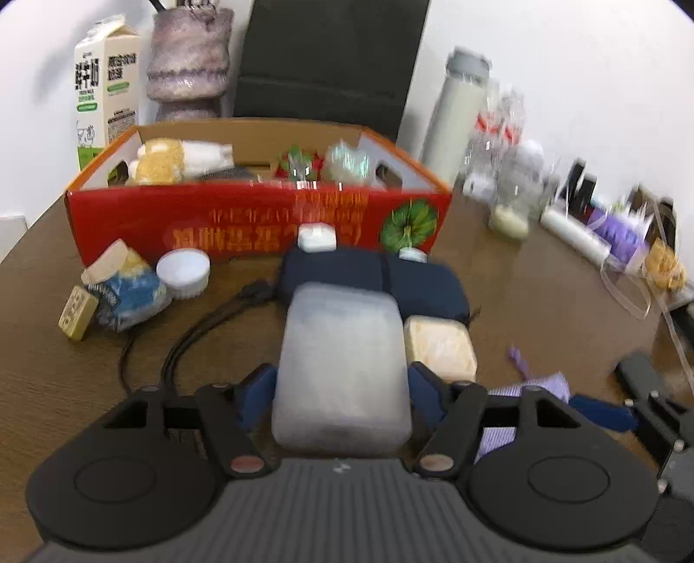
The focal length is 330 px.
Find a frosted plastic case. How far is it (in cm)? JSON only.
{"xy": [343, 393], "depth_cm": 12.7}
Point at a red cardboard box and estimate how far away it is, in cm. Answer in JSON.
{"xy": [227, 219], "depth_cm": 22.5}
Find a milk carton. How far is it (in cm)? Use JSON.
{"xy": [114, 106], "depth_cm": 28.8}
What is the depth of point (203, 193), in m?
0.204
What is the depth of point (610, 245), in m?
0.484
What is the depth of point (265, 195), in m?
0.221
